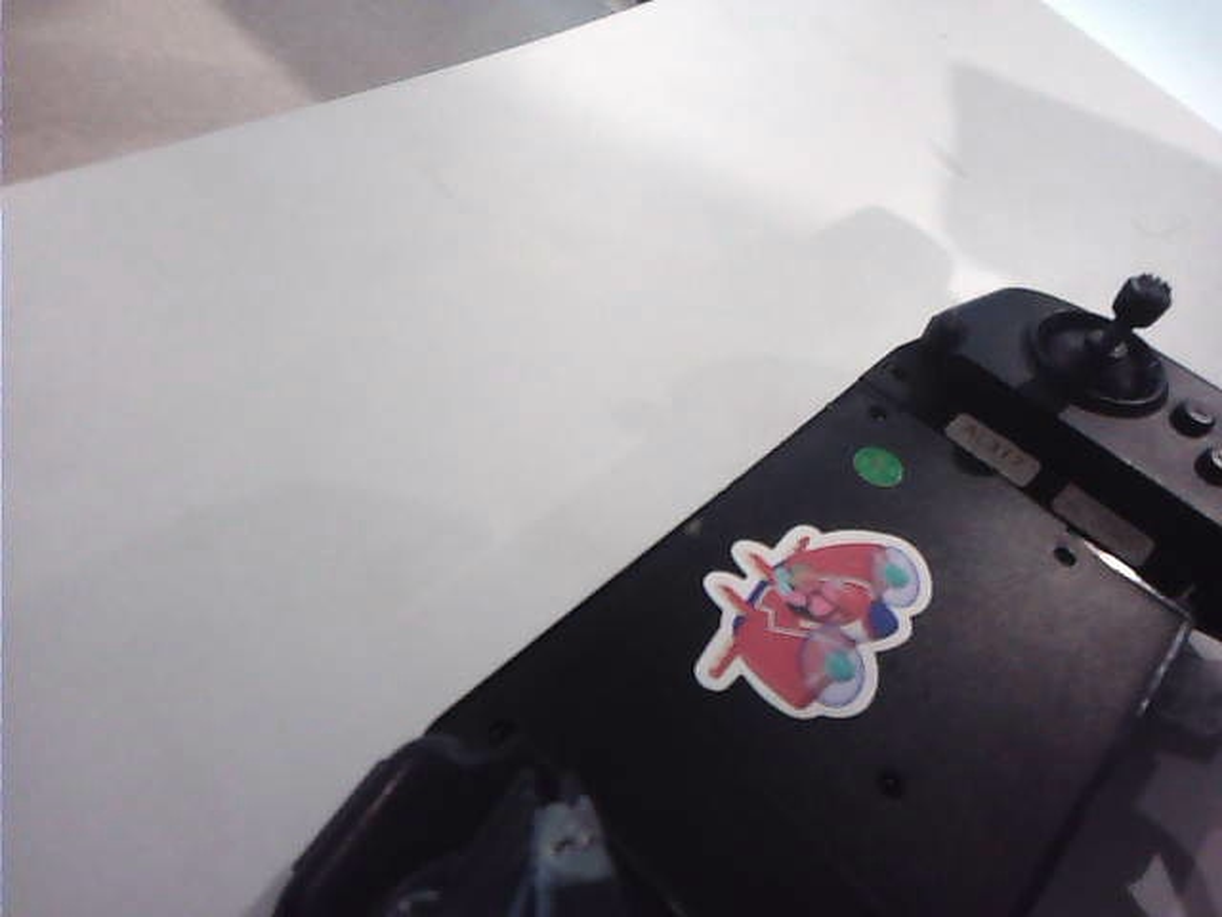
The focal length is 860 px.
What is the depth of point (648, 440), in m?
0.20
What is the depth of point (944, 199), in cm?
28.3
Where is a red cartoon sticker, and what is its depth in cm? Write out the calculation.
Position in the image: (825, 600)
Endpoints: (720, 612), (908, 632)
Size in pixels = sqrt((908 - 720)**2 + (632 - 612)**2) = 189 px
Physical size ~ 3.4 cm
Distance from the camera = focal length * physical size / size in pixels = 860 * 3.4 / 189 = 15.5 cm
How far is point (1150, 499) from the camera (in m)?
0.17
